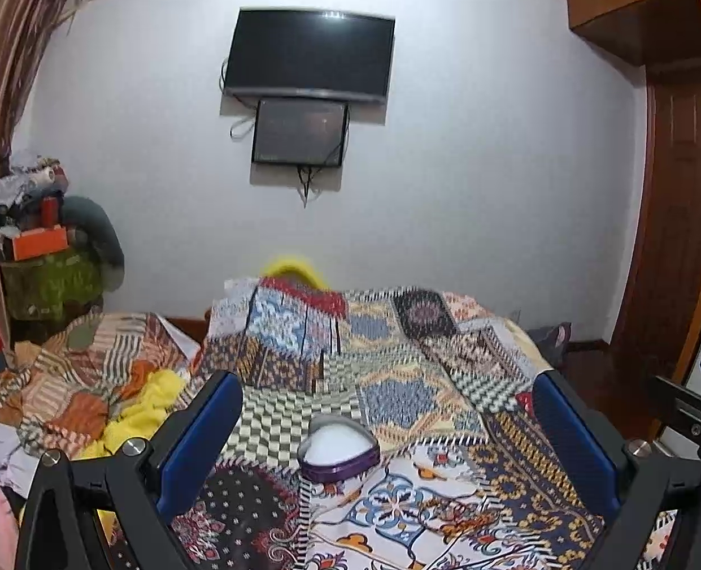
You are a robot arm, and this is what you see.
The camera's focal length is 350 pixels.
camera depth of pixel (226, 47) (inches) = 51
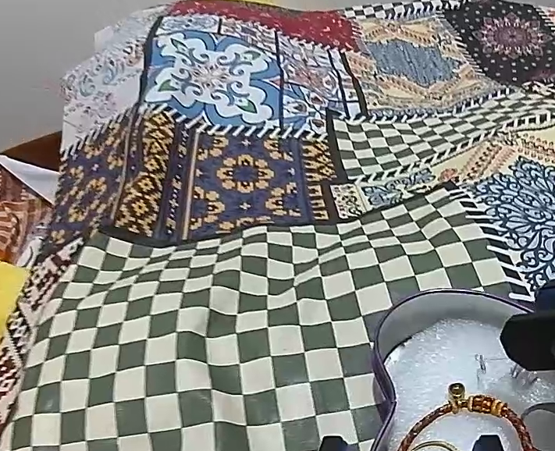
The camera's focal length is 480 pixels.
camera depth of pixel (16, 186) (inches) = 29
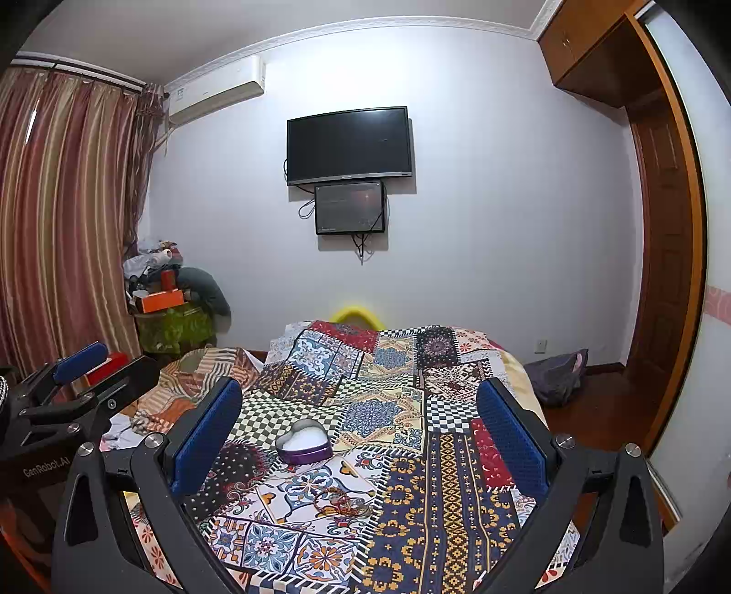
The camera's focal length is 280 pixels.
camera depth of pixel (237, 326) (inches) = 75
